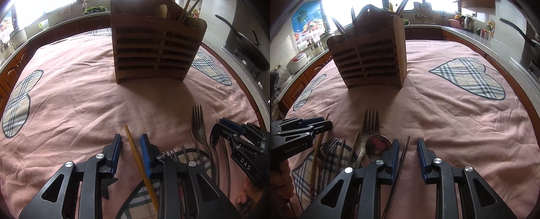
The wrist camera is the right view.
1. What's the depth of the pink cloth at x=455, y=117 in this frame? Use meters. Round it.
approximately 0.14 m
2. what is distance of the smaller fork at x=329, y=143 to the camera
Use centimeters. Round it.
approximately 13 cm
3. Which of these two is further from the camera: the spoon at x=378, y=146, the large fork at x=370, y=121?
the large fork
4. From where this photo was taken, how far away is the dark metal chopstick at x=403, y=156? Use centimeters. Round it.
approximately 11 cm
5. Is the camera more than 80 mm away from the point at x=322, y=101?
yes
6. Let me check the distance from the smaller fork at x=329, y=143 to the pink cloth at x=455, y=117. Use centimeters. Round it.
approximately 21 cm
